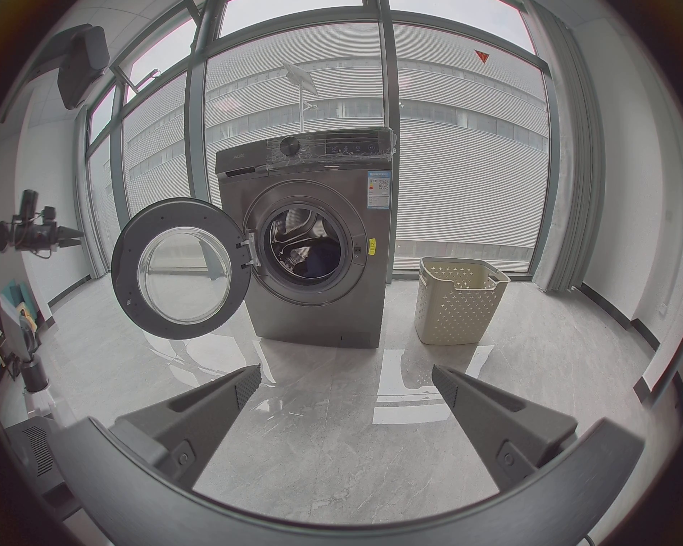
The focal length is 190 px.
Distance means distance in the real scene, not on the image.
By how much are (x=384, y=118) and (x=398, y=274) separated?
3.626 ft

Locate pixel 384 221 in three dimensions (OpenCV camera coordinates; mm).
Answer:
(131, -157, 549)

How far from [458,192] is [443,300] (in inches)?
36.20

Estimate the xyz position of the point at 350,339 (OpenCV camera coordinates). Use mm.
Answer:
(39, 280, 770)

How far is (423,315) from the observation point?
78.2 cm

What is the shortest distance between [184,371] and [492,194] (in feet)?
7.090

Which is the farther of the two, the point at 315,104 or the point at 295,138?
the point at 315,104

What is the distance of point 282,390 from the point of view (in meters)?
0.616

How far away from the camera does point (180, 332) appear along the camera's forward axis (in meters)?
0.481

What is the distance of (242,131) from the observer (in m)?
1.084

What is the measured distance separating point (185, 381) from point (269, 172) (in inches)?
35.52

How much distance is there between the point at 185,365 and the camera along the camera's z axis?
0.662 m

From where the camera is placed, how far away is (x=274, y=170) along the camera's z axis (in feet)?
1.677

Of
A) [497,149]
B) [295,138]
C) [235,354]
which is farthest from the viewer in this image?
[497,149]

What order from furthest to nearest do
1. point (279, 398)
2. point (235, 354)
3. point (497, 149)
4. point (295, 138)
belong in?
point (497, 149) > point (235, 354) > point (279, 398) > point (295, 138)

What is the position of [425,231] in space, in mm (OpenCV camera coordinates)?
(617, -307, 1283)

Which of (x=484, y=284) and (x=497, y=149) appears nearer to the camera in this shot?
(x=484, y=284)

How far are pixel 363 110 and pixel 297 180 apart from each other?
961 millimetres

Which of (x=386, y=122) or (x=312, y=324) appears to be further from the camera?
(x=386, y=122)

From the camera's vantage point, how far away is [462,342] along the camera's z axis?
0.757 metres

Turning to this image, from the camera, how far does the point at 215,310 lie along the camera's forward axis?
56.8 cm

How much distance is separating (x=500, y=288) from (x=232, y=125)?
194.1 cm

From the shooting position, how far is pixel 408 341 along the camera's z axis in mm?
828
